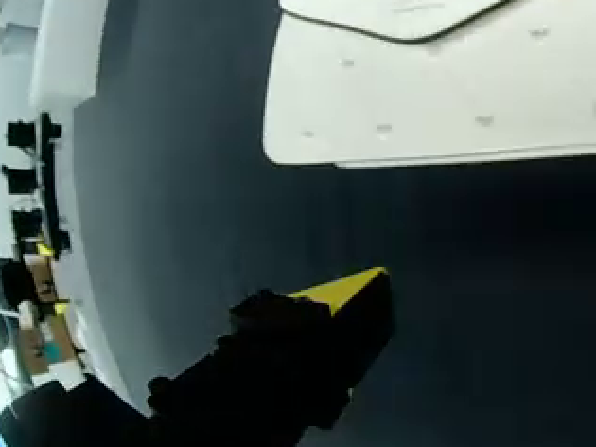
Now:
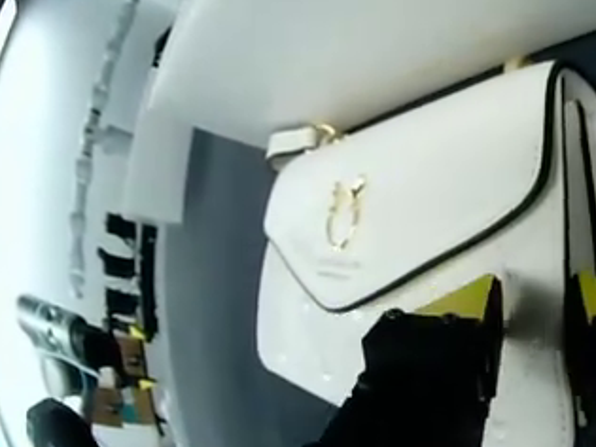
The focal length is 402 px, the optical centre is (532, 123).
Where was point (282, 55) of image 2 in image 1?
out of view
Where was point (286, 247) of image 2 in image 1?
[329, 7]
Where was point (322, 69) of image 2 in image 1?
out of view
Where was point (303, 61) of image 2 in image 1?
out of view
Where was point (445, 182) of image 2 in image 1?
out of view
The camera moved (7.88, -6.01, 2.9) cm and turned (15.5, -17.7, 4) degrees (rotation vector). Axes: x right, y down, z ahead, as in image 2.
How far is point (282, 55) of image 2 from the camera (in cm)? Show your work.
Same point in image 1: out of view, so can't triangulate
Depth by eye ≈ 18.3 cm
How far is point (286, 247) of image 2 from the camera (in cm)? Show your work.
Same point in image 1: (329, 7)
Lens distortion: too large to triangulate
Depth by eye ≈ 16.7 cm
